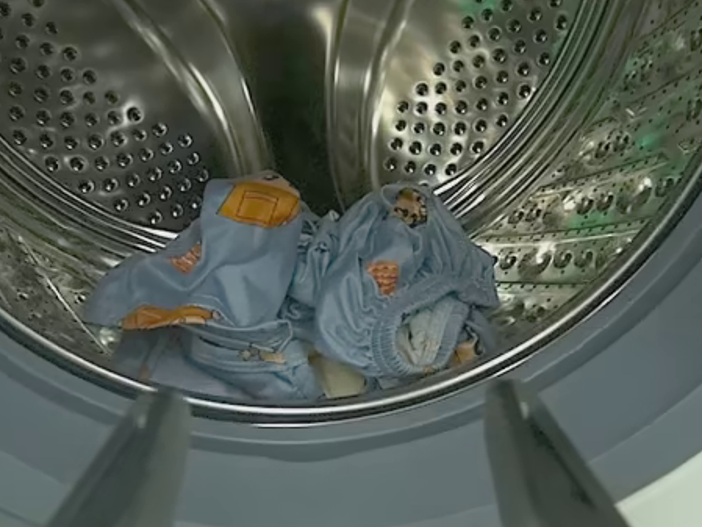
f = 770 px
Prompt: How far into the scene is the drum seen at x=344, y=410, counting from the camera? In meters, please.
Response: Maybe 0.31 m.

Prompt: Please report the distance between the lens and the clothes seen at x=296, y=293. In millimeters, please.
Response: Its depth is about 367 mm.

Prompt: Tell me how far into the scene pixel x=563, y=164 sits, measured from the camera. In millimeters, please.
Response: Looks like 513 mm.

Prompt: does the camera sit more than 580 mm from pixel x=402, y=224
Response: No.

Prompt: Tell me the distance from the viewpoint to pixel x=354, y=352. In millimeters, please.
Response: It's roughly 353 mm from the lens.

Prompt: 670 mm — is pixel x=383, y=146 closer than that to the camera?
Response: Yes.

